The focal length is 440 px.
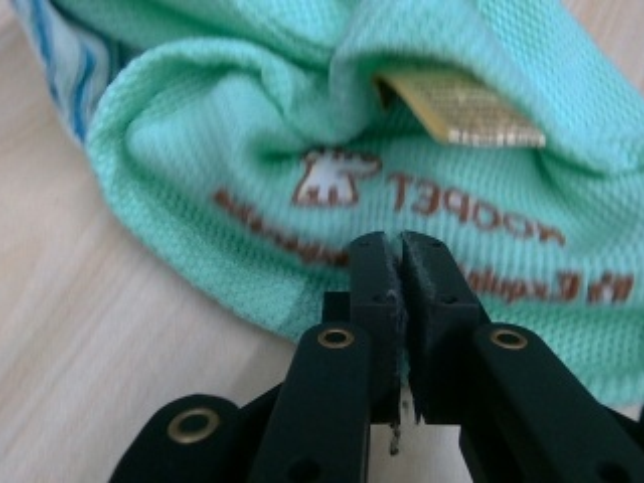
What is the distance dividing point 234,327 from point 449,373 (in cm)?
6.1

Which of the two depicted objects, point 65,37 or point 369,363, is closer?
point 369,363

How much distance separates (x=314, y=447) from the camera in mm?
50

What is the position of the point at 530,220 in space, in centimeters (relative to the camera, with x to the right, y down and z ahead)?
(4.6, -0.5, 9.3)

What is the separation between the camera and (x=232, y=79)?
98 mm

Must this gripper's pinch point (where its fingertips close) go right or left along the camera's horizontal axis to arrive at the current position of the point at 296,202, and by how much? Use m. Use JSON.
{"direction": "left", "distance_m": 0.024}

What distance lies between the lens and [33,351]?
0.111 metres

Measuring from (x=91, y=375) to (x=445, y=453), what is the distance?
8.6 cm

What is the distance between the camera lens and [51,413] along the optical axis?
106mm

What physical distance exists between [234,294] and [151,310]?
32 millimetres

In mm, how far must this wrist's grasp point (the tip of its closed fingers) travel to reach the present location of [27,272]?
95

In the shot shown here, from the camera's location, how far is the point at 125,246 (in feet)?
0.396

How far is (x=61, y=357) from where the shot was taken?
0.363 ft

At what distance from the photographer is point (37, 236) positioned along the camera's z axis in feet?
0.400

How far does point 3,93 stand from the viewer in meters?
0.138

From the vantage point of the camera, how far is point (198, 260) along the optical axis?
94 mm

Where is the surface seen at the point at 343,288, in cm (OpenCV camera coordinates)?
(0.5, 1.0, 9.2)

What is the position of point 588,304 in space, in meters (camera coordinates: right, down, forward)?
(0.057, 0.013, 0.088)

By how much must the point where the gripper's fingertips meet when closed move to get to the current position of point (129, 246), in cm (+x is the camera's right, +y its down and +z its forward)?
(-7.0, -0.6, 0.8)

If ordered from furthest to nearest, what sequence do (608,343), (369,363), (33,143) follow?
(33,143) → (608,343) → (369,363)

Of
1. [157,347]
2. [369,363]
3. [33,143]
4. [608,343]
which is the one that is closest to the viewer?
[369,363]

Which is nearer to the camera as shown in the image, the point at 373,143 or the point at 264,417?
the point at 264,417

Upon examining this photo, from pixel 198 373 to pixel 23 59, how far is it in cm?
11.4

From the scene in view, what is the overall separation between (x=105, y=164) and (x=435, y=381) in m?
0.081

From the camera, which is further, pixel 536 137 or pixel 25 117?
pixel 25 117

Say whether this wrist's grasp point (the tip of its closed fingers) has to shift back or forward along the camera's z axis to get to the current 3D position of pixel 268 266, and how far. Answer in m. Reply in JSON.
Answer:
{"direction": "back", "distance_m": 0.019}

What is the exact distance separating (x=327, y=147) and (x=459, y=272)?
0.139 ft
